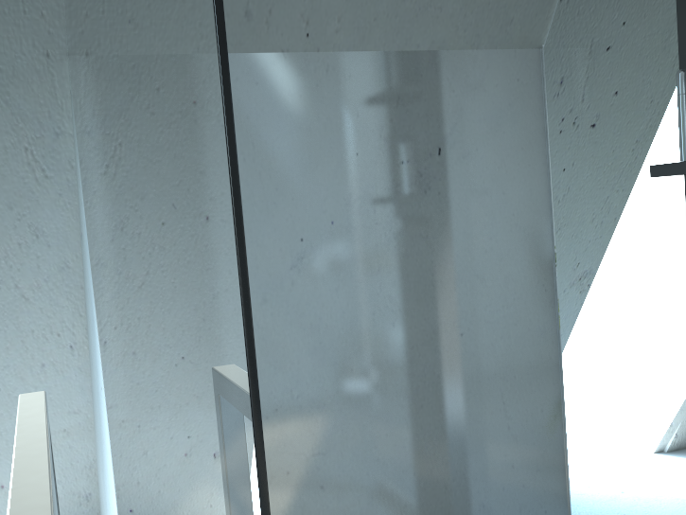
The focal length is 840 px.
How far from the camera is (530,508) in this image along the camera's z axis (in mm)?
1899

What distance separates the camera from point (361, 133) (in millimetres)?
1737

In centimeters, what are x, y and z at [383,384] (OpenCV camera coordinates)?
(9, 27, 177)

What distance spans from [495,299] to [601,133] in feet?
1.37

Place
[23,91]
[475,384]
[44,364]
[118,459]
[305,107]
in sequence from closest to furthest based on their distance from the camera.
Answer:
[118,459]
[23,91]
[305,107]
[475,384]
[44,364]

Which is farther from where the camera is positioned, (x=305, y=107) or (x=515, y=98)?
(x=515, y=98)

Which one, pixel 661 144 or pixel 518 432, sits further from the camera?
pixel 518 432

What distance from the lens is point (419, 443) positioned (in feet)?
5.90

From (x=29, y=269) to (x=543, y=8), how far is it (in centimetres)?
123

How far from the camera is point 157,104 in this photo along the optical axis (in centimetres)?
59

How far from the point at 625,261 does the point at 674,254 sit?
0.14m

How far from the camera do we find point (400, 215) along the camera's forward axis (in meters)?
1.77

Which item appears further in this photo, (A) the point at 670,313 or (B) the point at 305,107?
(B) the point at 305,107

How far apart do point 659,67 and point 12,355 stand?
1500 mm

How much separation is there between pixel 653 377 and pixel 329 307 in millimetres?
651

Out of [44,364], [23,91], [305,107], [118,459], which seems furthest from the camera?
[44,364]

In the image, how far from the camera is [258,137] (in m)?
1.66

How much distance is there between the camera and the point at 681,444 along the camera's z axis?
5.14 feet

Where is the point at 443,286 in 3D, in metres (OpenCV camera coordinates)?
(0.22, 0.06, 1.81)

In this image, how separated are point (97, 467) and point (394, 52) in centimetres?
132

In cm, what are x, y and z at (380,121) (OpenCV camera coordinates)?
(8, -28, 175)

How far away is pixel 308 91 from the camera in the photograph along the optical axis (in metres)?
1.70

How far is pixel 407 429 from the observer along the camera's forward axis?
5.86ft
